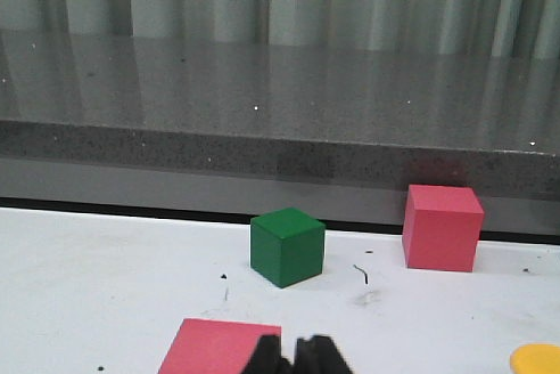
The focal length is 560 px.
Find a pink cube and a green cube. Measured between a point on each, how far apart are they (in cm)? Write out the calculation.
Pink cube: at (443, 216), depth ≈ 49.8 cm
Green cube: at (286, 238), depth ≈ 46.6 cm
Offset in the image plane ≈ 14.1 cm
Depth offset = 49.8 - 46.6 = 3.2 cm
Distance = sqrt(offset in the image plane^2 + depth offset^2) = sqrt(14.1^2 + 3.2^2) = 14.5 cm
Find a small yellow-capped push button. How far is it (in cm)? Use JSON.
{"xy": [552, 371], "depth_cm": 28.3}
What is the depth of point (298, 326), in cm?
43.7
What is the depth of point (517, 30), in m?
1.108
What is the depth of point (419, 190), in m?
0.536
